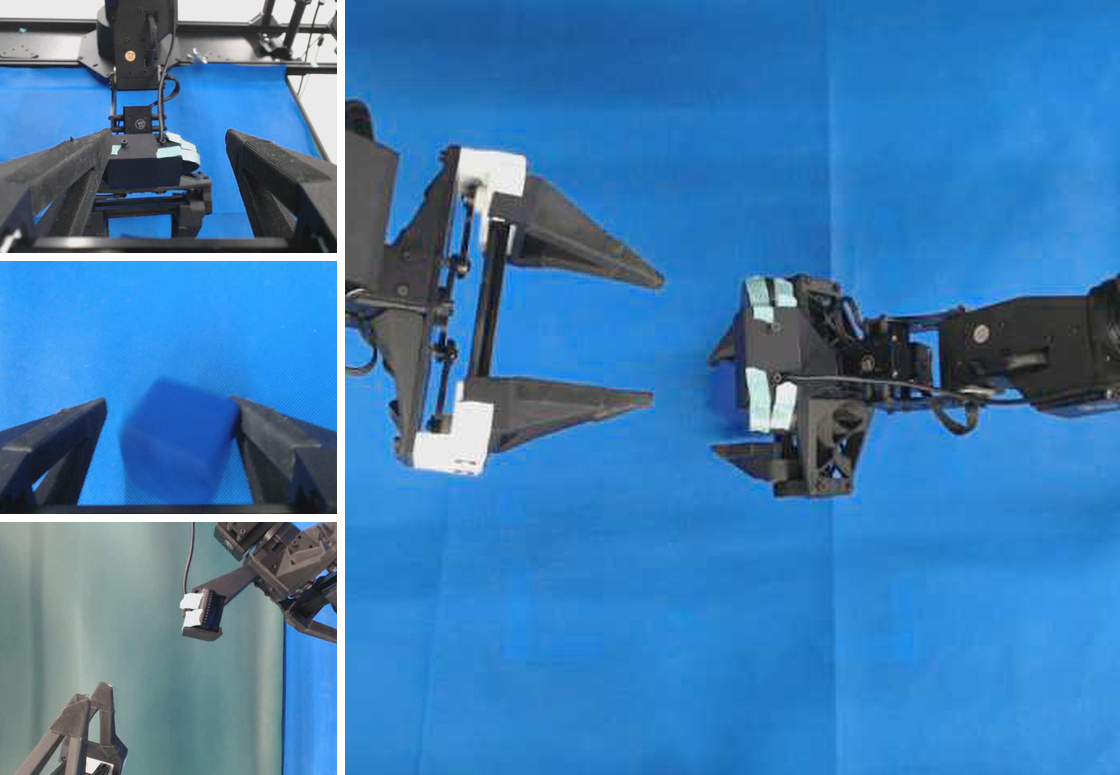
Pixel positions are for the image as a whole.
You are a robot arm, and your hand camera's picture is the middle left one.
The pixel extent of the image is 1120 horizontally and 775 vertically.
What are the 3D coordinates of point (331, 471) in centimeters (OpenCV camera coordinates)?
(3.8, 1.8, 7.9)

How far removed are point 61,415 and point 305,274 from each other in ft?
0.55

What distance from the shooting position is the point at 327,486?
0.08 metres

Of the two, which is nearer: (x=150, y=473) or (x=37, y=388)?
(x=150, y=473)

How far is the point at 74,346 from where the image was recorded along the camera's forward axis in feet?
0.64

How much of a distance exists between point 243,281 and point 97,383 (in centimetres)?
10.6

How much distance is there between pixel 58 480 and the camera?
0.12 meters

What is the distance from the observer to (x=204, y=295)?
0.20 metres

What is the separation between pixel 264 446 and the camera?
0.11 meters

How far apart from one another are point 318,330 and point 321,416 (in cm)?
5.0

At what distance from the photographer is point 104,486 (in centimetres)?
17.9

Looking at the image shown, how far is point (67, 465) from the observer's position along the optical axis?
0.412 ft

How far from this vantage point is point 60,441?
10.7cm

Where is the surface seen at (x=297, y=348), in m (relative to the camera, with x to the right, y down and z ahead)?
(0.075, -0.025, 0.196)

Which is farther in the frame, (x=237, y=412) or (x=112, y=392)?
(x=112, y=392)

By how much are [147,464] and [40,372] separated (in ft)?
0.30

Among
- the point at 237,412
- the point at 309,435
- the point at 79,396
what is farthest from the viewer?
the point at 79,396
